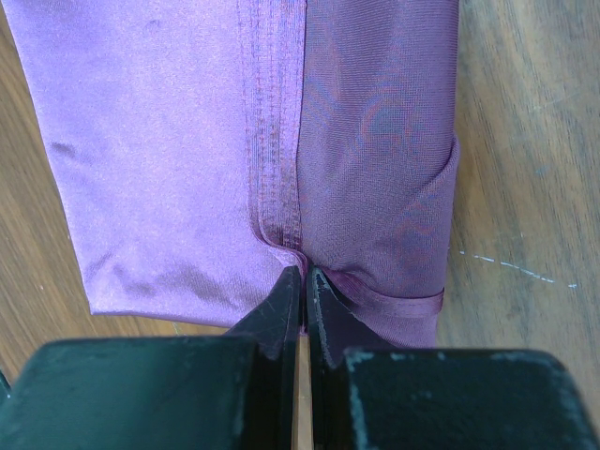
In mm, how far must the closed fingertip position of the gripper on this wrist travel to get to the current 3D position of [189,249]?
52

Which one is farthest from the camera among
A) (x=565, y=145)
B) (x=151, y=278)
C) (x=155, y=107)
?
(x=151, y=278)

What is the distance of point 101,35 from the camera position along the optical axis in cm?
14.5

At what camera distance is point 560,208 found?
0.12 metres

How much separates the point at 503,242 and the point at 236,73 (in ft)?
0.37

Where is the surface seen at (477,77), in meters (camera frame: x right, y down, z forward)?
(0.054, -0.048, 0.115)

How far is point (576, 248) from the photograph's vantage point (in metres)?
0.12

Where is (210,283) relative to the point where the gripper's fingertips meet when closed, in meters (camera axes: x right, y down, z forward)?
(-0.041, 0.005, 0.011)

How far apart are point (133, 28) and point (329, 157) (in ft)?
0.30

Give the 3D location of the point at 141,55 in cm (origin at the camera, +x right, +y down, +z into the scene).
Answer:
(-6.5, -6.9, 14.3)

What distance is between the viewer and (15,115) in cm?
18.3

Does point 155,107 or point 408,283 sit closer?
point 408,283

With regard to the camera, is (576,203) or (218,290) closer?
(576,203)

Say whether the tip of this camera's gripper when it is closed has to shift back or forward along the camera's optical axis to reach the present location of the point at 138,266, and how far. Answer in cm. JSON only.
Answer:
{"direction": "forward", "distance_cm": 2.2}

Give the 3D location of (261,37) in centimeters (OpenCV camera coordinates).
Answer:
(-1.6, -6.6, 12.6)

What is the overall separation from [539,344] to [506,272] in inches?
1.25

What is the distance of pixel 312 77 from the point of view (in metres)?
0.12

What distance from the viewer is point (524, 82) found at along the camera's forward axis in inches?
4.41

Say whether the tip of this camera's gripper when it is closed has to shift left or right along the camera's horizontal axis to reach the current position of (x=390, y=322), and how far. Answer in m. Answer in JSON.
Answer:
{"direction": "right", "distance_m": 0.030}

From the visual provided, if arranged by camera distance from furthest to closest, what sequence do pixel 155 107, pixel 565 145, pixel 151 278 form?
pixel 151 278, pixel 155 107, pixel 565 145

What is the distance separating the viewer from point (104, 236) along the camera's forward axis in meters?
0.17

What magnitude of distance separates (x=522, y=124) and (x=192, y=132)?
0.12m

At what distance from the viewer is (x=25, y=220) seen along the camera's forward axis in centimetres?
20.6

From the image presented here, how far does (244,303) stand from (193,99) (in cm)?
8.5

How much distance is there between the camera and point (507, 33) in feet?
0.36

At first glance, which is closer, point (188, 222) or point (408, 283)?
point (408, 283)
